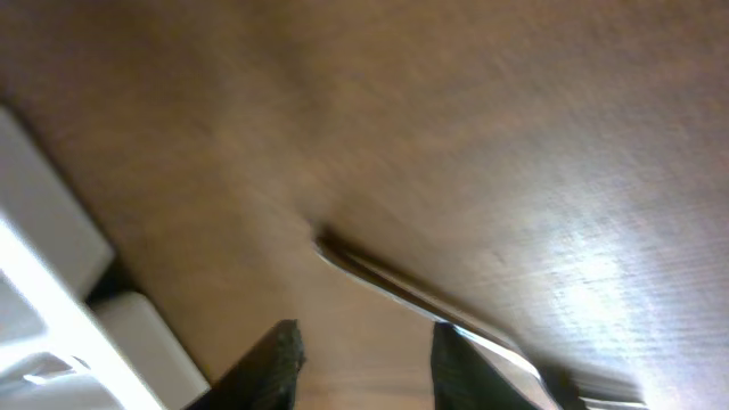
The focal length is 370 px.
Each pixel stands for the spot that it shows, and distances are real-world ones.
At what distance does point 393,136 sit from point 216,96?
2.75 inches

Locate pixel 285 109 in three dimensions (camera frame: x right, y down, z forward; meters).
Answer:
(-0.029, -0.036, 0.141)

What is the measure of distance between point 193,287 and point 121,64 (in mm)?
107

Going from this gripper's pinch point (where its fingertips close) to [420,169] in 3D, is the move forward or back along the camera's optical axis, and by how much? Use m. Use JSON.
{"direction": "forward", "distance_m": 0.051}

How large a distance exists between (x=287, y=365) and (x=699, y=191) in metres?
0.158

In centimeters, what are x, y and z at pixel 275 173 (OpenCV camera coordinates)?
(-3.6, -1.3, 15.4)

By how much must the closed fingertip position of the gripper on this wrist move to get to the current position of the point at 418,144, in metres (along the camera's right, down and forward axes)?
(0.022, -0.058, 0.046)

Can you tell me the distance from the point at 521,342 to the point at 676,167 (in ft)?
0.327

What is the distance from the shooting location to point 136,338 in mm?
174

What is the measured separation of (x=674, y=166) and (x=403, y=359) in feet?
0.477

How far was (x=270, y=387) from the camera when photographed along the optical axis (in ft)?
0.234

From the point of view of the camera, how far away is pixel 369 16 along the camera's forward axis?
4.88 inches

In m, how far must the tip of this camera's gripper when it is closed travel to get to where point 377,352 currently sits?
0.108

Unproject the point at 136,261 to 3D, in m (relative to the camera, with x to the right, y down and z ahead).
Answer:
(-0.113, 0.029, 0.184)

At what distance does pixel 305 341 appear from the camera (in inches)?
7.70

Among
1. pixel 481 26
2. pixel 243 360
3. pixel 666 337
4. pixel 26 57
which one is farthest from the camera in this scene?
pixel 666 337

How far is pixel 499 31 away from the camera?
0.398 ft

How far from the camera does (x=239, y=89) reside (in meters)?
0.140

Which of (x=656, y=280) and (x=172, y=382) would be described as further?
(x=172, y=382)

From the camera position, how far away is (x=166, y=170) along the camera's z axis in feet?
0.521

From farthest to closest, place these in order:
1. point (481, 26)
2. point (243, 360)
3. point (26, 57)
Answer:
point (26, 57) → point (481, 26) → point (243, 360)

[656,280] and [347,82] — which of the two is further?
[656,280]

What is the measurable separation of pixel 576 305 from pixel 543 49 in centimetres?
11.3

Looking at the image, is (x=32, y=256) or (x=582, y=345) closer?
(x=32, y=256)

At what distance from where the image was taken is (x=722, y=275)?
15.1cm

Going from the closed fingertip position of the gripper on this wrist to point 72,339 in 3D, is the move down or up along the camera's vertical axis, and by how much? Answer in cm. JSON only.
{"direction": "down", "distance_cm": 1.8}

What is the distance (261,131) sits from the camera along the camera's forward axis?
5.76 inches
